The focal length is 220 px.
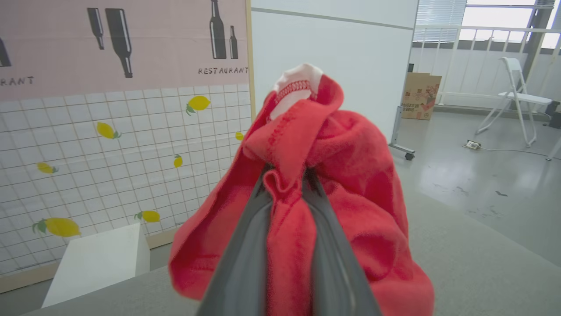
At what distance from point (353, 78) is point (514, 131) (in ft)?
7.63

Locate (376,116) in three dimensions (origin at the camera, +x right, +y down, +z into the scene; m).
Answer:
(0.634, -0.219, 1.396)

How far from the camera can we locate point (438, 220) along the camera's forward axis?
1.597 ft

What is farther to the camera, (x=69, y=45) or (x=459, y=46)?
(x=459, y=46)

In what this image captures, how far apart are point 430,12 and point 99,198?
12.167 feet

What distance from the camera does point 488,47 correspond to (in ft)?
8.40

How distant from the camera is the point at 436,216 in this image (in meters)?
0.50

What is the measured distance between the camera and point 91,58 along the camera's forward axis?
0.55m

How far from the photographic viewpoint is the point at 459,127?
225.9cm

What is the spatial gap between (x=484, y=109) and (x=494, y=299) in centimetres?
347.1

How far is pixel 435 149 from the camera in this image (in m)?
1.79

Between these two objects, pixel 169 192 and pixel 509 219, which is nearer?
pixel 169 192

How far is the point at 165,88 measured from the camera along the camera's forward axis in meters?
0.66

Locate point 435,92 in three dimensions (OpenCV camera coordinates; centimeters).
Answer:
(178.4, -65.0, 239.4)

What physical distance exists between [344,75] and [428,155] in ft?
3.60

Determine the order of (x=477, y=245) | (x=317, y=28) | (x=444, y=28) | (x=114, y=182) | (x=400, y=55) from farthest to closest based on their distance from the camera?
(x=444, y=28)
(x=400, y=55)
(x=317, y=28)
(x=114, y=182)
(x=477, y=245)

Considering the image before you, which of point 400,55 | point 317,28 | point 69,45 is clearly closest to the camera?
point 69,45

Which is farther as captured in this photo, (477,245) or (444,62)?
(444,62)

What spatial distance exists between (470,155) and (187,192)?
2.08m

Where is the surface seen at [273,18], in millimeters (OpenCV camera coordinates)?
(-26, -533, 860)

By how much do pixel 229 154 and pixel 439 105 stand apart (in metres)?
3.24

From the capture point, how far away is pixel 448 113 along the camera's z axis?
275.2 cm

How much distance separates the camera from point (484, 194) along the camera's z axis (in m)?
1.22
